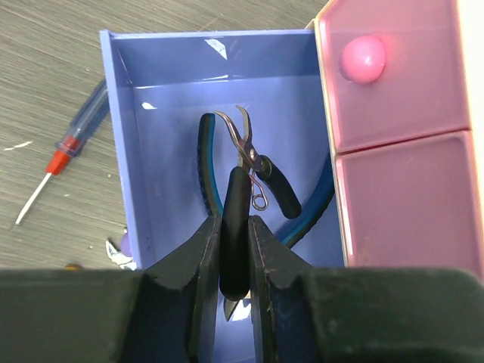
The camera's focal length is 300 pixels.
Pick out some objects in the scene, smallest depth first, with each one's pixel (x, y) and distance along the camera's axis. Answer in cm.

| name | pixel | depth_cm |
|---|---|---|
| pink plastic tray | [402, 143] | 11.6 |
| pink ball | [363, 59] | 12.1 |
| small metal scissors | [249, 159] | 15.1 |
| blue plastic bin | [160, 86] | 21.7 |
| red and blue screwdriver | [83, 125] | 26.8 |

